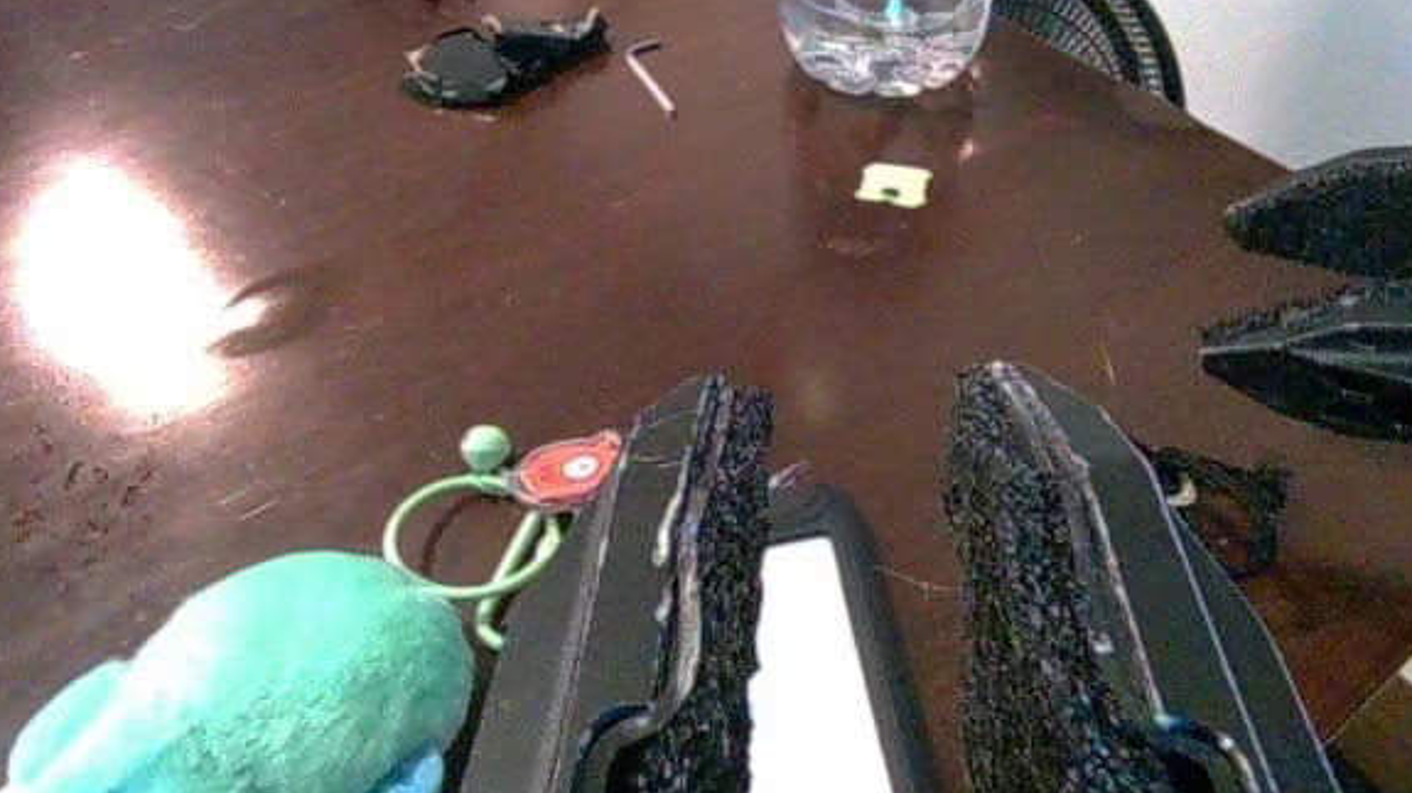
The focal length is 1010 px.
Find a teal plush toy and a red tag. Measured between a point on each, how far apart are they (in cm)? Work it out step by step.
Teal plush toy: pixel (224, 730), depth ~ 16.5 cm
Red tag: pixel (529, 484), depth ~ 25.1 cm
Offset across the image ~ 4.0 cm
Depth offset = 25.1 - 16.5 = 8.6 cm
Total distance = sqrt(offset across the image**2 + depth offset**2) = sqrt(4.0**2 + 8.6**2) = 9.5 cm
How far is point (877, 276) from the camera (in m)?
0.31
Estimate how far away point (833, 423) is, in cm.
26.8
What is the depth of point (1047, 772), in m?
0.07
